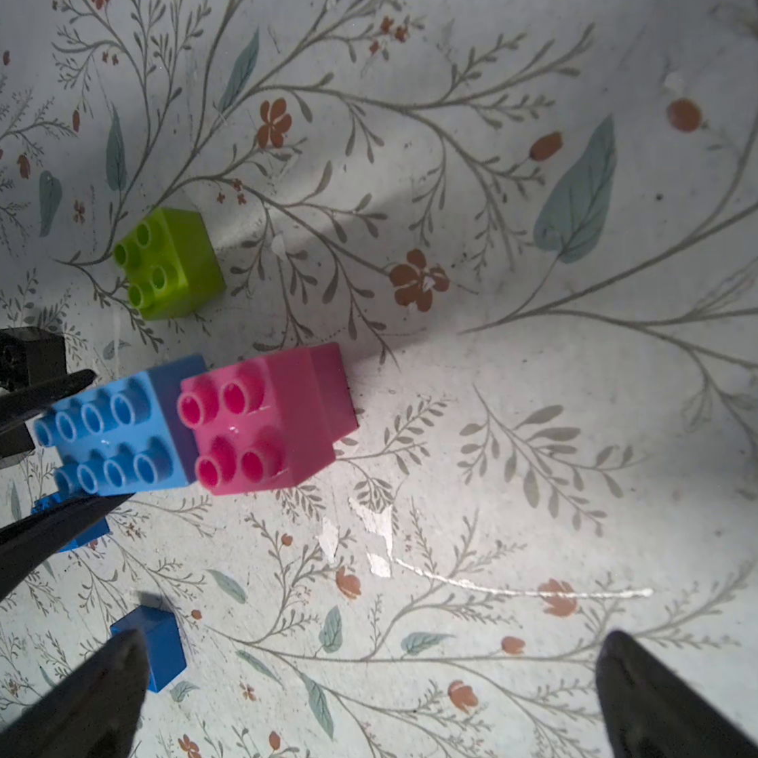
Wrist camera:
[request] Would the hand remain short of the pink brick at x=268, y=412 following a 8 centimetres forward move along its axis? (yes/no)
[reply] no
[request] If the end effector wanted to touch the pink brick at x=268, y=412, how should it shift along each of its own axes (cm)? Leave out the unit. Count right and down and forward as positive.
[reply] (-2.9, -3.2, 3.9)
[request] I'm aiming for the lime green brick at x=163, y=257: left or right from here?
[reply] left
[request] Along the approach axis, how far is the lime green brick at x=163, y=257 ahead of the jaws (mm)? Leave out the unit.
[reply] 115
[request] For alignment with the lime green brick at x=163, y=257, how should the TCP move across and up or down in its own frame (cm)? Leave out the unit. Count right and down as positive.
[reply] (-8.4, -5.4)
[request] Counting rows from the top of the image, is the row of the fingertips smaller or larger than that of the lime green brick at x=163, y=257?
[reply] larger
